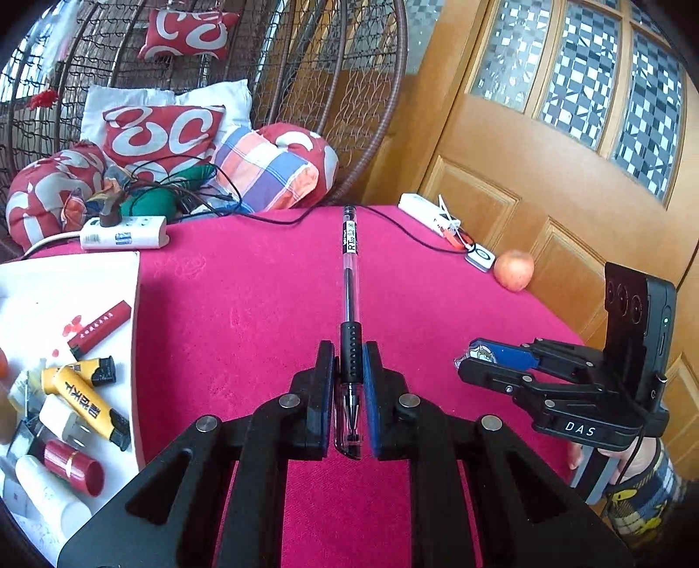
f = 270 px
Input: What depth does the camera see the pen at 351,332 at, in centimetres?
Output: 12.4
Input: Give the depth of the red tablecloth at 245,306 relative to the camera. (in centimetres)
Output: 26.5
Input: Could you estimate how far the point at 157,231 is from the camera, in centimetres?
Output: 26.9
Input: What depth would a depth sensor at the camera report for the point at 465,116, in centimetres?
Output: 53.2
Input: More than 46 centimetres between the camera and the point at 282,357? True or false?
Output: false
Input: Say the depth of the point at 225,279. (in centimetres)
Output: 28.7
